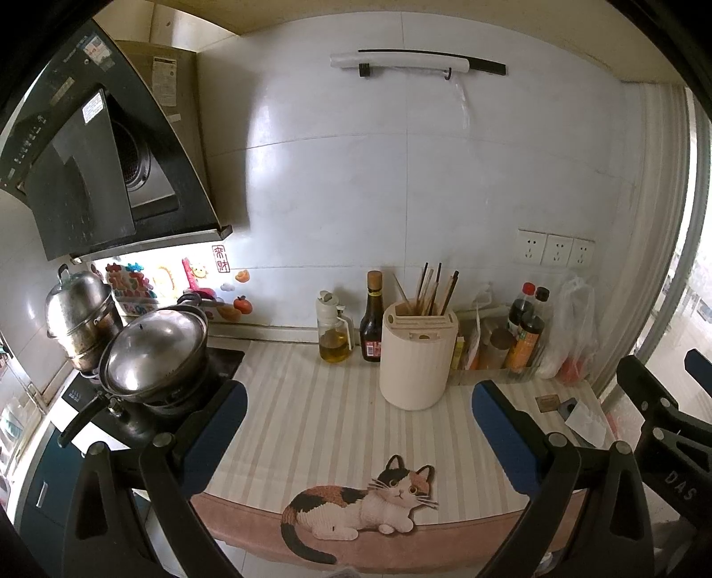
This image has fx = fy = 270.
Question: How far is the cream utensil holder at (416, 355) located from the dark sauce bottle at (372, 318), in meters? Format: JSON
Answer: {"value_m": 0.188}

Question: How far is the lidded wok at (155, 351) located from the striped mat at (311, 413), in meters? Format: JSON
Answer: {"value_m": 0.400}

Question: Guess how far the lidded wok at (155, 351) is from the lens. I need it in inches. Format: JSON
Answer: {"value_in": 20.0}

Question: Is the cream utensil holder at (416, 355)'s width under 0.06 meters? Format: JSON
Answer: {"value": false}

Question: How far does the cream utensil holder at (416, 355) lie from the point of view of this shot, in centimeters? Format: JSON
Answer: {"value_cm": 48.4}

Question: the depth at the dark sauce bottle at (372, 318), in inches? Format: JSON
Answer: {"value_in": 25.5}

